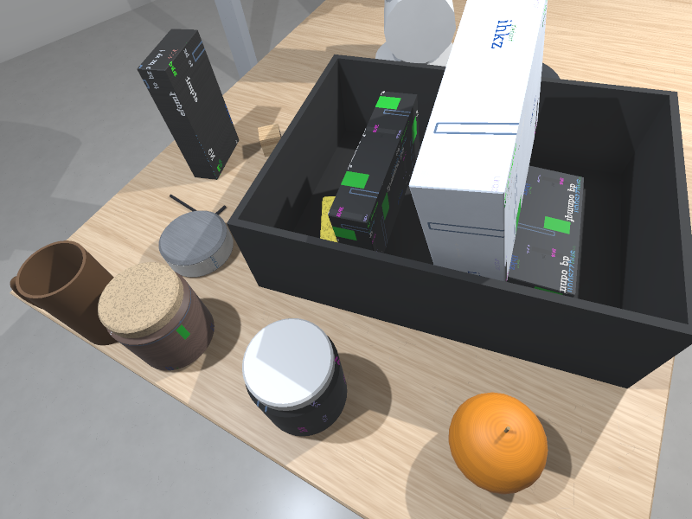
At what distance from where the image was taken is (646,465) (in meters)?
0.370

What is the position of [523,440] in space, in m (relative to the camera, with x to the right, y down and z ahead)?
(0.136, 0.139, 0.326)

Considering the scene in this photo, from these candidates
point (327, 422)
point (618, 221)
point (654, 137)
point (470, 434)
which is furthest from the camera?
point (618, 221)

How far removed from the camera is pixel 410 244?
52.2 cm

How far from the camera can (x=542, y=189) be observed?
0.463 m

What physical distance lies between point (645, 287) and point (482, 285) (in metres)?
0.179

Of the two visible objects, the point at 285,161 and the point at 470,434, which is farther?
the point at 285,161

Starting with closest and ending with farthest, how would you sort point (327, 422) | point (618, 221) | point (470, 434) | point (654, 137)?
1. point (470, 434)
2. point (327, 422)
3. point (654, 137)
4. point (618, 221)

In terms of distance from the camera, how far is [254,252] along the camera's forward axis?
0.442 metres

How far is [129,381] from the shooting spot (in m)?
1.221

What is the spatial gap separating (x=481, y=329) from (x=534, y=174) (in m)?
0.193

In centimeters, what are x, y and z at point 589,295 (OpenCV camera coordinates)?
(26.5, 3.9, 46.2)

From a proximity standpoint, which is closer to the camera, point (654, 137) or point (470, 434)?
point (470, 434)

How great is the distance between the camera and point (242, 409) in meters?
0.430

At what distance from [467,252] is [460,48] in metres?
0.162

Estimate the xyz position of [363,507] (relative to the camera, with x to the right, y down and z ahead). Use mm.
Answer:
(16, 217, 372)

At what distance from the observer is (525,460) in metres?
0.321

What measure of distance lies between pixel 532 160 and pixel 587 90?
11.6 centimetres

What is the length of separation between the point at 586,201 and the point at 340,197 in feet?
1.095

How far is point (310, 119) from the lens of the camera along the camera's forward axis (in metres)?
0.524

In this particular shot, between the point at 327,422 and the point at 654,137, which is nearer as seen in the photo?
the point at 327,422

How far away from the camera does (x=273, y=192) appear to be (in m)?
0.475

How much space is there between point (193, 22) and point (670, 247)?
2.694 meters
